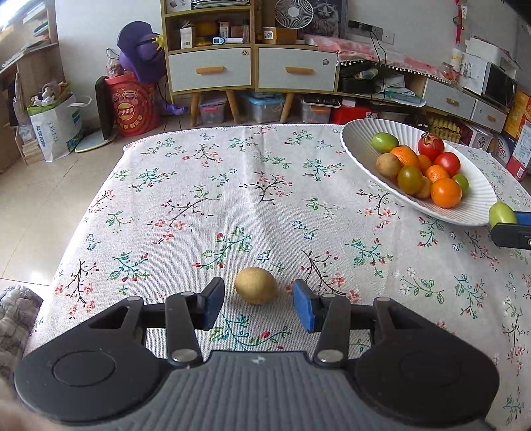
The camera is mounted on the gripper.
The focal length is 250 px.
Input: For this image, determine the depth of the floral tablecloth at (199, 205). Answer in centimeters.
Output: roughly 23.0 centimeters
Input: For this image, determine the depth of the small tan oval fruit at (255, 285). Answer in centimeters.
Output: roughly 15.0 centimeters
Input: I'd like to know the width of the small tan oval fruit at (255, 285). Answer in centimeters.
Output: roughly 2.8 centimeters
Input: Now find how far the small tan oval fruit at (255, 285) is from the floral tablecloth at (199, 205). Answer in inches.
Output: roughly 4.4 inches
